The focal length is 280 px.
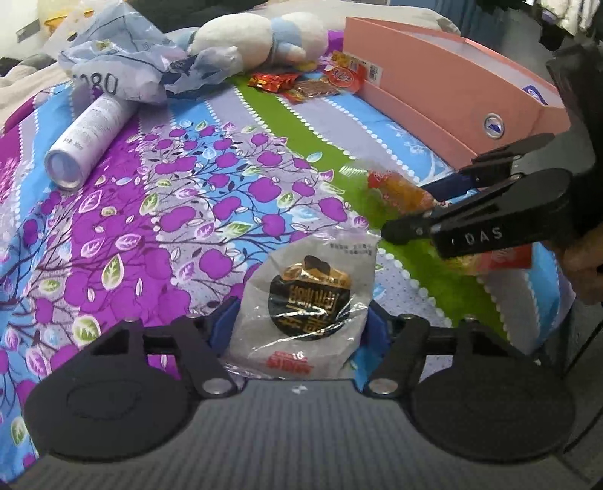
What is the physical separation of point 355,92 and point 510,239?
32.5 centimetres

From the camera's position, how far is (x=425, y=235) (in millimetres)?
164

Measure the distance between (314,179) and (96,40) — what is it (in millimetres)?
388

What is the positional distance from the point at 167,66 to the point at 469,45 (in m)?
0.579

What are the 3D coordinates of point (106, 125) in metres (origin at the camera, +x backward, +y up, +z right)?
(-0.248, 0.127, -0.222)

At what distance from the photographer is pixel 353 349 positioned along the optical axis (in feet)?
0.407

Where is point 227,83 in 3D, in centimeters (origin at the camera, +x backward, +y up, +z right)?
(-36.0, 22.3, -10.7)

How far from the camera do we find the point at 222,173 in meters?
0.237

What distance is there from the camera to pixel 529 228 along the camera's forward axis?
0.097m

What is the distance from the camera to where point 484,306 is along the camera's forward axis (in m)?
0.161

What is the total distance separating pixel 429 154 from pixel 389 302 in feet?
0.674

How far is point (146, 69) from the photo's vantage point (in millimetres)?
246

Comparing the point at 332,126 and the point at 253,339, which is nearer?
the point at 253,339

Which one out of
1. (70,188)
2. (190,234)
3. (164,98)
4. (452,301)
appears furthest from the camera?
(164,98)

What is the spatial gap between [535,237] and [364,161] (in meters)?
0.181

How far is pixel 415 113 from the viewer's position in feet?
0.958

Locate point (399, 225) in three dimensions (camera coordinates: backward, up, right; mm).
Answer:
(-180, 7, 66)

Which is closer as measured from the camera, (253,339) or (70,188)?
(253,339)

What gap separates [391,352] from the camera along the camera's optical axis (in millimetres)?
75

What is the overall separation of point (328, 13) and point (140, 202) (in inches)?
30.70

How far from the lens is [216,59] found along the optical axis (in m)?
0.306

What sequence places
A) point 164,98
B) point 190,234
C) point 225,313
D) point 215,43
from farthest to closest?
point 215,43, point 164,98, point 190,234, point 225,313

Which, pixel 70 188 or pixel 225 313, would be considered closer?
pixel 225 313
